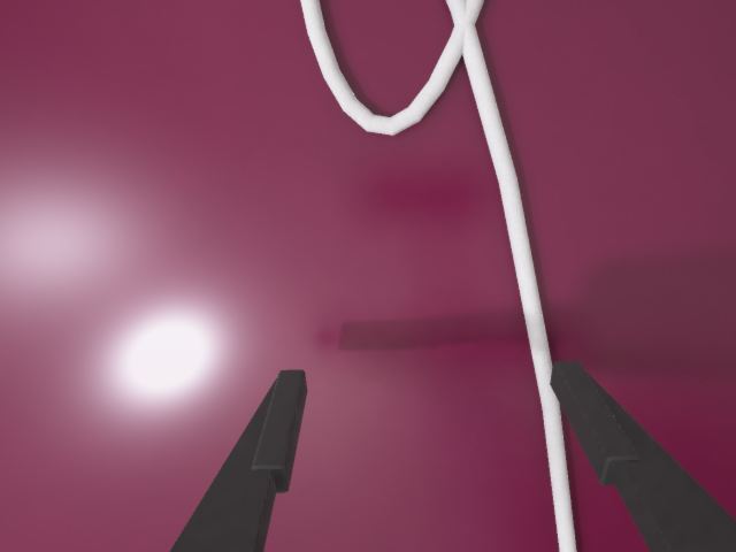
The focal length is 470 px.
Input: distance camera pixel (546, 189)
(in metres) Return JSON.
Output: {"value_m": 0.121}
Input: distance camera pixel (464, 418)
(in metres) Return JSON.
Output: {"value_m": 0.134}
Input: distance camera pixel (358, 398)
(in metres) Return JSON.
Output: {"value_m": 0.136}
Input: distance camera pixel (51, 462)
(in metres) Return JSON.
Output: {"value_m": 0.151}
Input: distance camera pixel (508, 436)
(in metres) Return JSON.
Output: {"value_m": 0.133}
